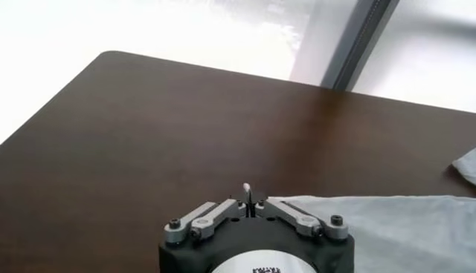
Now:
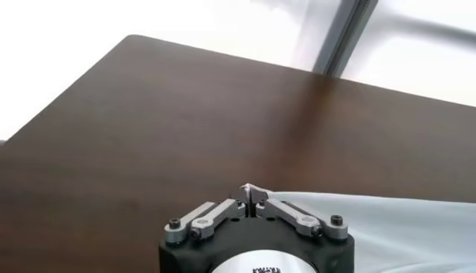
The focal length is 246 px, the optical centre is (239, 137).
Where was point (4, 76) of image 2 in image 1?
out of view
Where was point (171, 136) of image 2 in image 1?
[151, 213]
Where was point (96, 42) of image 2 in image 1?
[72, 56]
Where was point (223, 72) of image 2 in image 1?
[222, 96]
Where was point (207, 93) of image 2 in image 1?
[202, 131]
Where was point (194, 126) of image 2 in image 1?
[185, 189]
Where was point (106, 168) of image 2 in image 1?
out of view
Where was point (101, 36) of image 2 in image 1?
[77, 50]
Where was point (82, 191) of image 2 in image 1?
out of view
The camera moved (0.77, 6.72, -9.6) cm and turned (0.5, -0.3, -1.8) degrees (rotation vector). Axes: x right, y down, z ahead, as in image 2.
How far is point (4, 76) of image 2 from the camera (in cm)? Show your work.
In image 1: out of view, so can't triangulate
Estimated depth ≈ 77.0 cm
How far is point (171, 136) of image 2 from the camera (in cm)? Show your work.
In image 1: (151, 213)
Lens distortion: small
Without the rotation = (151, 213) rotated by (-0.5, 0.3, 1.8) degrees = (150, 212)
Parallax in y = 212 - 136 = 76 px
Pixels from centre = 212 - 137 = 75 px
Depth = (focal length · move down - pixels from centre · move ahead) / parallax = (246 · 6.72 - 75 · (-9.6)) / 76 = (1653.12 - (-720)) / 76 = 2373.12 / 76 = 31.2 cm
